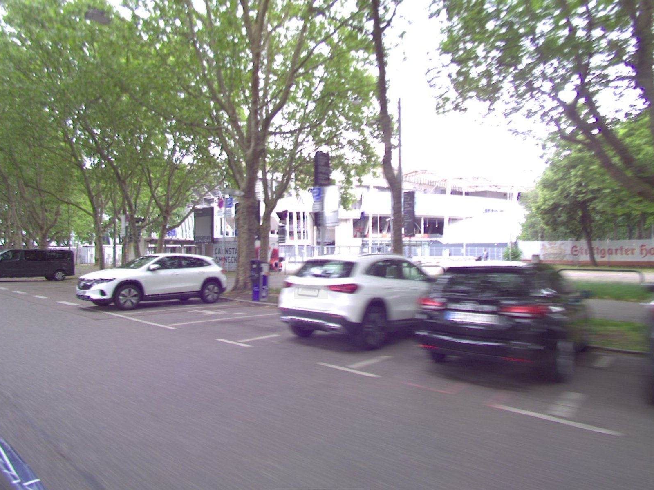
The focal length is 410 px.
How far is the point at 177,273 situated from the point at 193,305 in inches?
43.6

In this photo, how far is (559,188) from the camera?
3148cm

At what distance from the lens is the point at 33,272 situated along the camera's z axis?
2470 centimetres

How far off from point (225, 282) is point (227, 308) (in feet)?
5.88

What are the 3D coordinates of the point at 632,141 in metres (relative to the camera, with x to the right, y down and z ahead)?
(10.77, -3.56, 14.50)

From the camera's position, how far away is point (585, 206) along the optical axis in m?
31.7

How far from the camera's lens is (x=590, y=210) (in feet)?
98.3

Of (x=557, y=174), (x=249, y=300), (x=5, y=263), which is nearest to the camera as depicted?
(x=249, y=300)

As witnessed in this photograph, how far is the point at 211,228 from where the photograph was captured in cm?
3285

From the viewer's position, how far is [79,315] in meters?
9.93

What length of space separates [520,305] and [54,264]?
28.7 m

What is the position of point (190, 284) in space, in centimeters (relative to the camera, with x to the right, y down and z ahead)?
(-429, 121, 1272)

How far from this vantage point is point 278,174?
33.3 meters

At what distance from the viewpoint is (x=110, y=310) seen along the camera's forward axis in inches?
435

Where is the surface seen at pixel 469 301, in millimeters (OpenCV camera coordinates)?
(1689, 655, 4859)

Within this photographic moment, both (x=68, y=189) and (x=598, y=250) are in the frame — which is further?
(x=598, y=250)

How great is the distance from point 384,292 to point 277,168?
994 inches

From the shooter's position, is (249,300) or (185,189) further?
(185,189)

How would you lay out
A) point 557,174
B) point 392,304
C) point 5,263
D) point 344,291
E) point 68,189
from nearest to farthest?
1. point 344,291
2. point 392,304
3. point 5,263
4. point 68,189
5. point 557,174

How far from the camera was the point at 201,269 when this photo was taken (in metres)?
13.2

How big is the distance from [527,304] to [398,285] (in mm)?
2842

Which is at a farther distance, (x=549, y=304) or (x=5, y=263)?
(x=5, y=263)

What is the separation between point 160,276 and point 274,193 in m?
18.1
